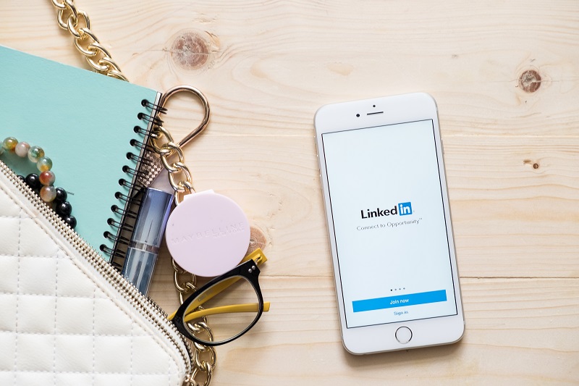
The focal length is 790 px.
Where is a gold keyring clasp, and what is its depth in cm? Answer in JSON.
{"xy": [203, 103], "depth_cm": 49.8}
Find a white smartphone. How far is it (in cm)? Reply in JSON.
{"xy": [390, 224], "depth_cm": 49.8}
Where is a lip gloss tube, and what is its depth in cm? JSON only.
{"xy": [147, 237], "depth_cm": 48.8}
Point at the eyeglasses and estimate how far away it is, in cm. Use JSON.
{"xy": [224, 305], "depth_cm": 49.8}
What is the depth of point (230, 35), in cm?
50.0
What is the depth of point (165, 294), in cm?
50.0
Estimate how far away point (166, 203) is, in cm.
49.0
